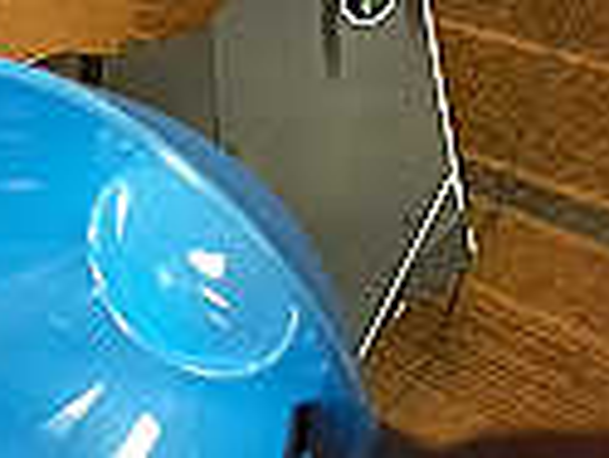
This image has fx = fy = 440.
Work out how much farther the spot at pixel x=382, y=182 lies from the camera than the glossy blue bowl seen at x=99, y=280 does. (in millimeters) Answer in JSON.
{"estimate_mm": 240}

